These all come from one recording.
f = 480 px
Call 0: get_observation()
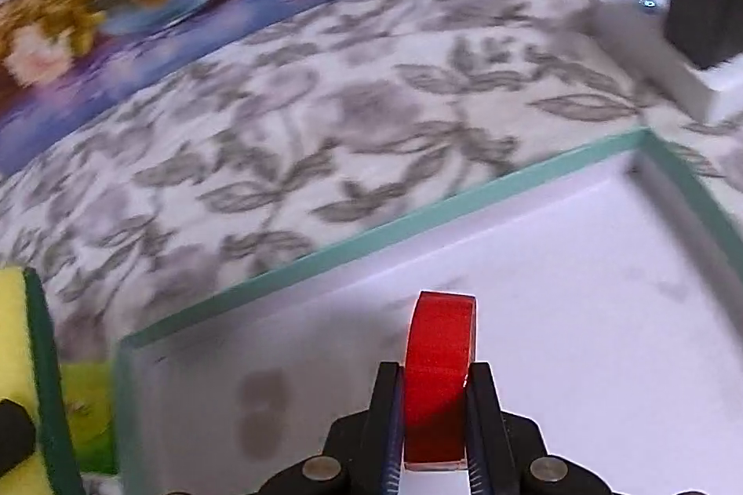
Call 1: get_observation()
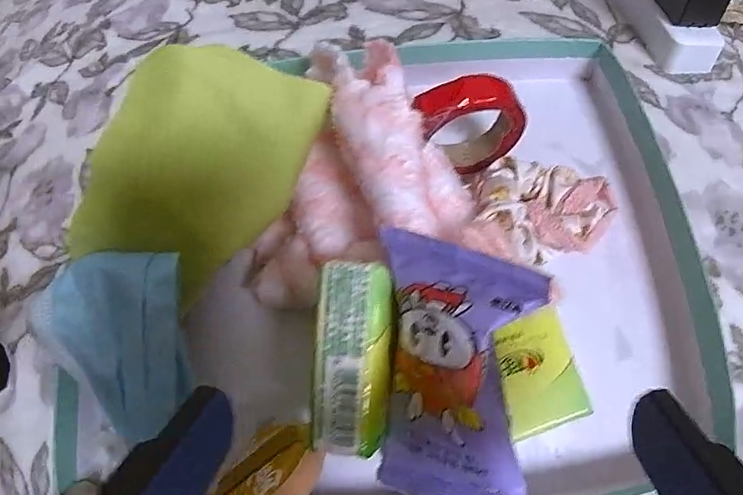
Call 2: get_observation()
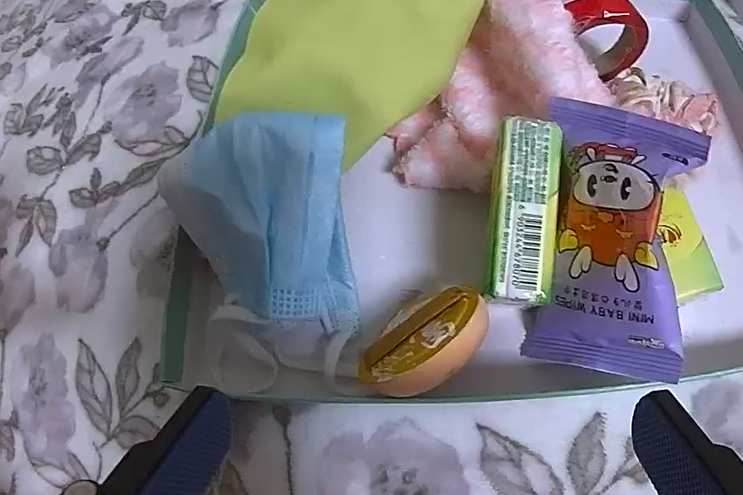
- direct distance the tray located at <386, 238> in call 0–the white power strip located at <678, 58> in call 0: 19.5 cm
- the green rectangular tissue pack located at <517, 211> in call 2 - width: 2.2 cm
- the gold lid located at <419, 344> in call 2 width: 5.0 cm
